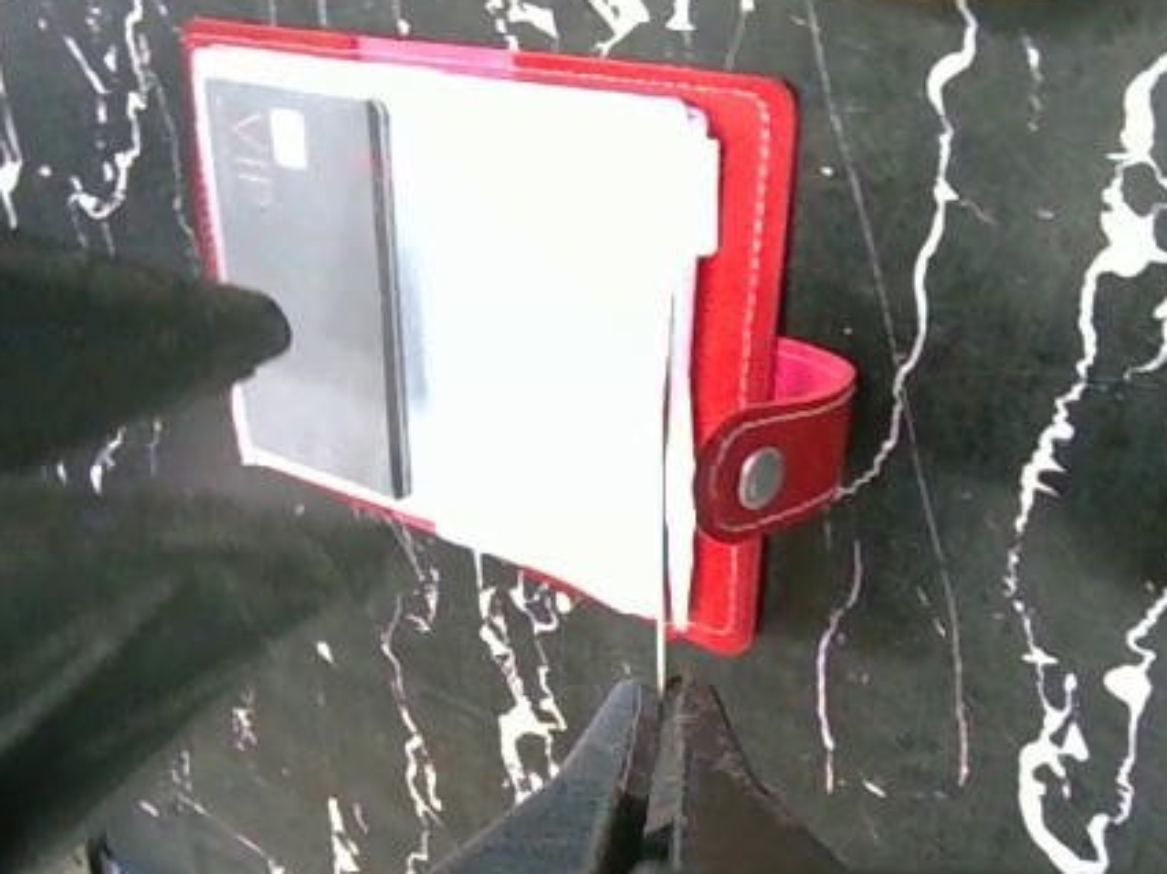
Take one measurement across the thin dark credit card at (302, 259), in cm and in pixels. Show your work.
Physical size ≈ 8.4 cm
Edge pixels: (291, 91), (318, 473)
Size in pixels = √((318 − 291)² + (473 − 91)²) = 383 px
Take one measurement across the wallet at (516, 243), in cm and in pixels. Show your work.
Physical size ≈ 10.0 cm
Edge pixels: (487, 551), (535, 52)
Size in pixels = √((535 − 487)² + (551 − 52)²) = 501 px
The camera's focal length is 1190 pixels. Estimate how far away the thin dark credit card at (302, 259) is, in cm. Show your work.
Distance = focal length × physical size / size in pixels = 1190 × 8.4 / 383 = 26.1 cm
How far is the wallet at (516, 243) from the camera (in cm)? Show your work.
Distance = focal length × physical size / size in pixels = 1190 × 10.0 / 501 = 23.8 cm
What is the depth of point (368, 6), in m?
0.233
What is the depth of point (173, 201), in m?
0.292
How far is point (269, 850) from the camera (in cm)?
38.7
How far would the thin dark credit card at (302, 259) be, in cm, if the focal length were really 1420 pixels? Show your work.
Distance = focal length × physical size / size in pixels = 1420 × 8.4 / 383 = 31.1 cm
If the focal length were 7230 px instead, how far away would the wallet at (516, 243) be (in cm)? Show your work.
Distance = focal length × physical size / size in pixels = 7230 × 10.0 / 501 = 144.3 cm
